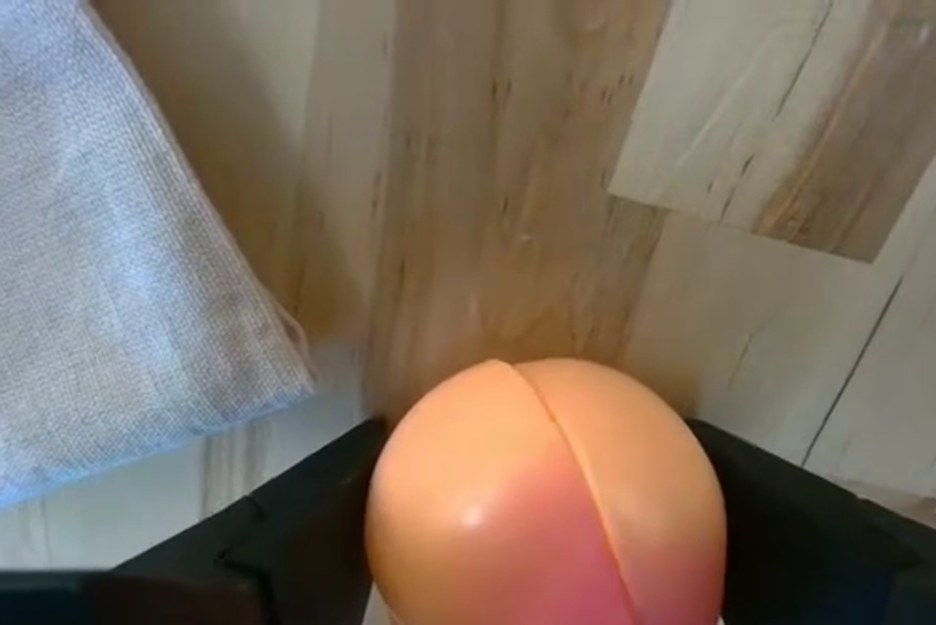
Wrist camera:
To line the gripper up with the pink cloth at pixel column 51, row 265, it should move 75 mm left and 36 mm up.
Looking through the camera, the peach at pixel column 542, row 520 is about 73 mm away.
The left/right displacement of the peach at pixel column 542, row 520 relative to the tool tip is 4 mm left.
